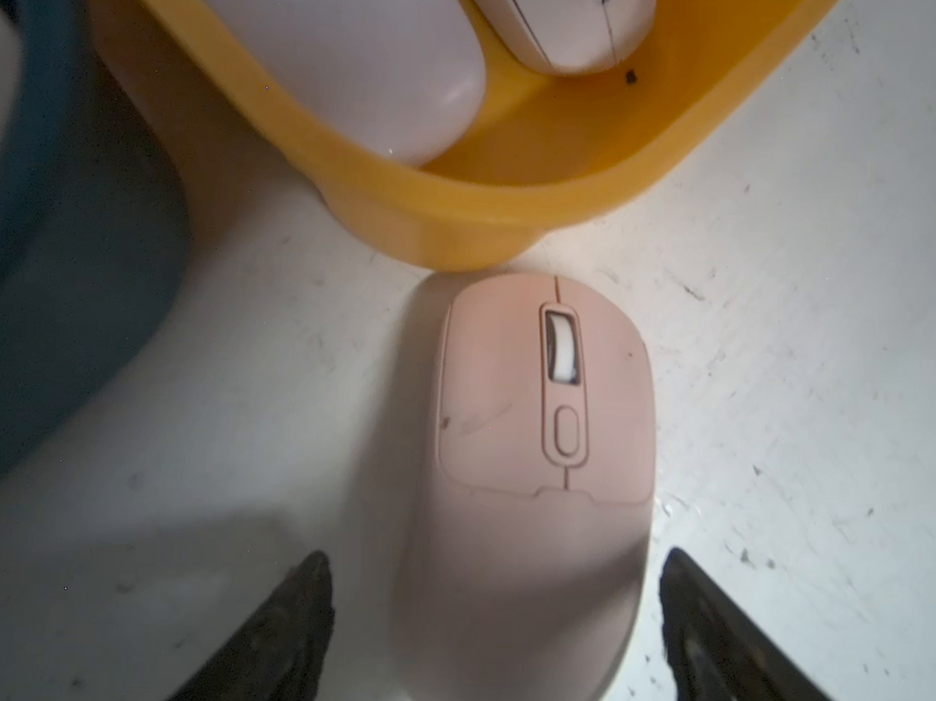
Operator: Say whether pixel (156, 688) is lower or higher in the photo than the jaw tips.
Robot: Lower.
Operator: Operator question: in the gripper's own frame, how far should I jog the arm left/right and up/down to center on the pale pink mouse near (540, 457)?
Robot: Right by 1.0 centimetres; up by 2.4 centimetres.
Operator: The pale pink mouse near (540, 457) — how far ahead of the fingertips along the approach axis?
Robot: 0.7 centimetres.
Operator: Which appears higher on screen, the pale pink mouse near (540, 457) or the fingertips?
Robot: The pale pink mouse near (540, 457).
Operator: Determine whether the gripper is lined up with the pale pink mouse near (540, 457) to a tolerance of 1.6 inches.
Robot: Yes.
